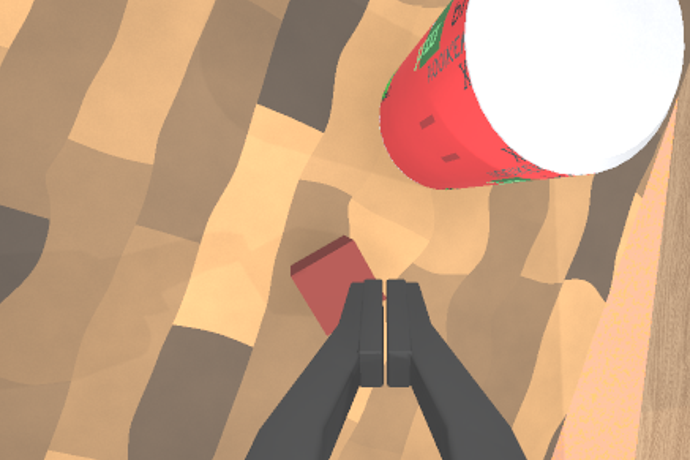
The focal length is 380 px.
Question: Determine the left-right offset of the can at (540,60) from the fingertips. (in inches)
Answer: It comes to 1.7 inches to the right.

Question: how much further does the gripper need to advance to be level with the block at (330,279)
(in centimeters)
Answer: About 3.7 centimeters, forward only.

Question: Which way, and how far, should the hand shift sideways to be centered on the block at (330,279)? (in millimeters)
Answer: 24 millimeters to the left to line up with the block at (330,279).

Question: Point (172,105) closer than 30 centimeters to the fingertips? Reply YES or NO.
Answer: YES

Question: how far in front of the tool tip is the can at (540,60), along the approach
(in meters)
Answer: Around 0.006 meters forward.

